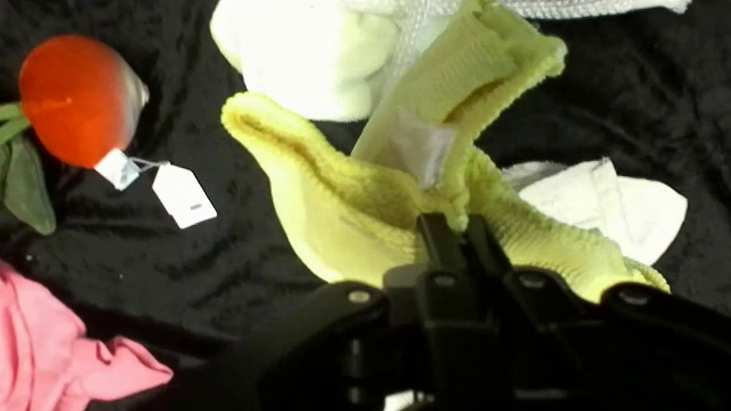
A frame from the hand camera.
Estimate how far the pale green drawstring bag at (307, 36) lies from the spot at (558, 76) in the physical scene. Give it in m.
0.169 m

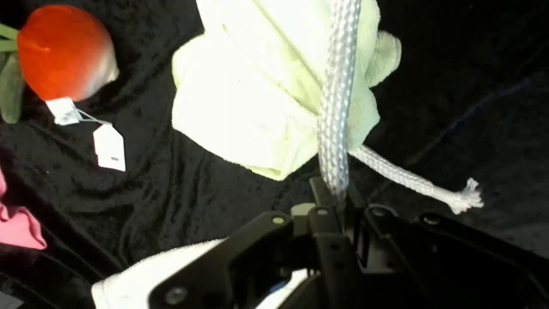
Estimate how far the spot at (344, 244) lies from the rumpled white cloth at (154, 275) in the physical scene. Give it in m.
0.332 m

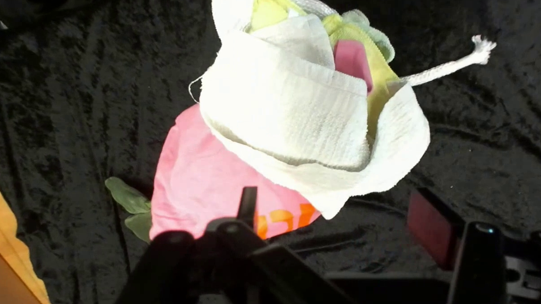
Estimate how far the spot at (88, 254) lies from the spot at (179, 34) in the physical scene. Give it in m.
0.368 m

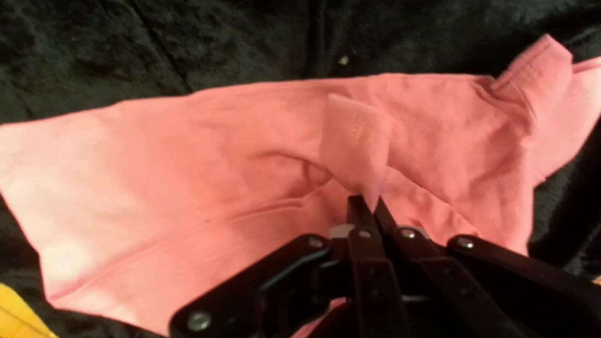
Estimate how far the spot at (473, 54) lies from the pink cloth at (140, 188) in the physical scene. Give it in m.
0.198 m

